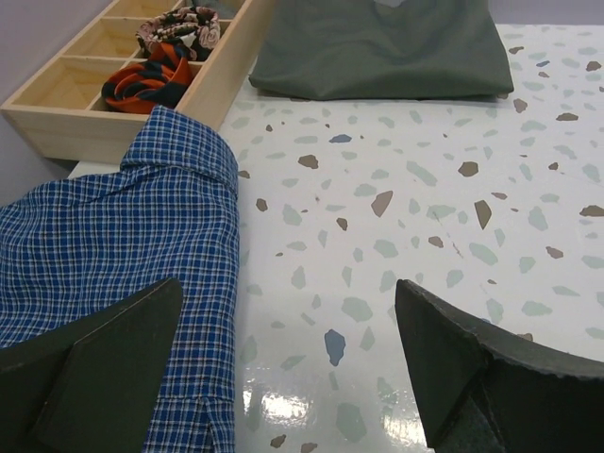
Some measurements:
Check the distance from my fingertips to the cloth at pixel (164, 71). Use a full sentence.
Right now, the cloth at pixel (164, 71) is 25.5 centimetres from the gripper tips.

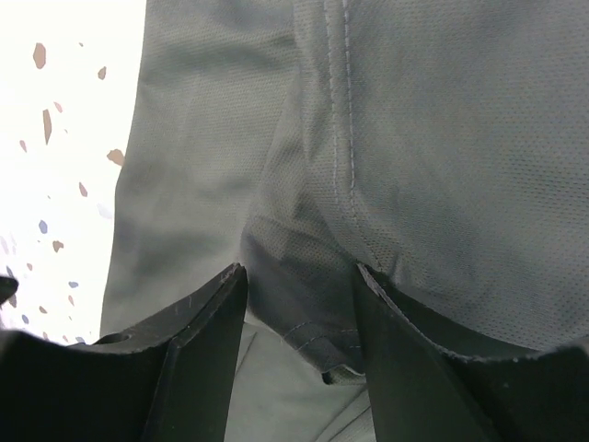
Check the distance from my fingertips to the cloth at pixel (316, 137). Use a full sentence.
Right now, the cloth at pixel (316, 137) is 5.4 centimetres from the gripper tips.

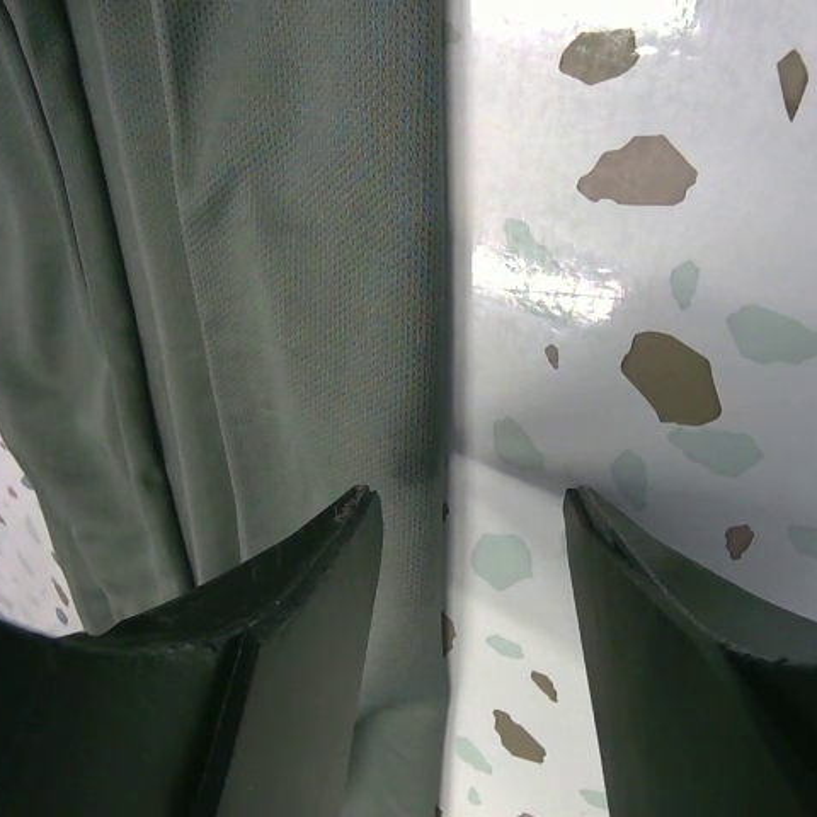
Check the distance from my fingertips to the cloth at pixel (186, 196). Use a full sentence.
Right now, the cloth at pixel (186, 196) is 9.8 centimetres from the gripper tips.

